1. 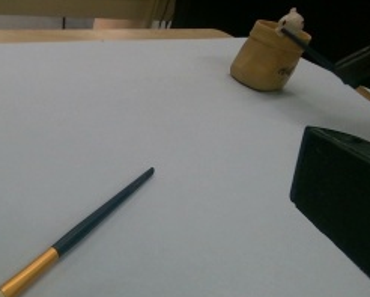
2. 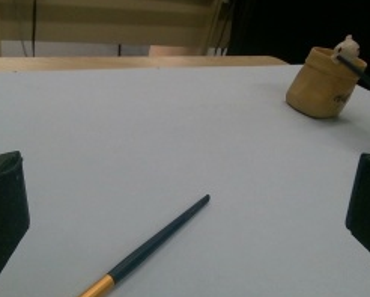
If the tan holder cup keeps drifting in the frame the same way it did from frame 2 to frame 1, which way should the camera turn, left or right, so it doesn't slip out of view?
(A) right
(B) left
(B)
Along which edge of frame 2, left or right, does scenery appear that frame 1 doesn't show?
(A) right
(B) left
(B)
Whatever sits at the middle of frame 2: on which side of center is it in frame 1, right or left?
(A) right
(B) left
(B)
